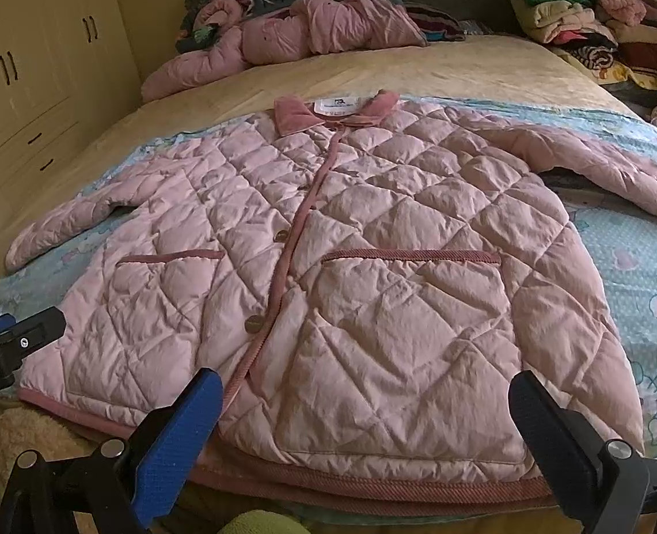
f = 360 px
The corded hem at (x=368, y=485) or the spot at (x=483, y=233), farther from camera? the spot at (x=483, y=233)
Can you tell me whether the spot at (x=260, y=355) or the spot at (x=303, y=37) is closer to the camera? the spot at (x=260, y=355)
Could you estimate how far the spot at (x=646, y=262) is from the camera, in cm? about 24.4 centimeters
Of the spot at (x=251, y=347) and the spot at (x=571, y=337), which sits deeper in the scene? the spot at (x=251, y=347)
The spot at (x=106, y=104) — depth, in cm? about 211.4 centimeters
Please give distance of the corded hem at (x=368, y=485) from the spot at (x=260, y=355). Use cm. about 11.3 centimeters
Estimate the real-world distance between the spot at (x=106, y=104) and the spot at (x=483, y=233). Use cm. about 288.3 centimeters
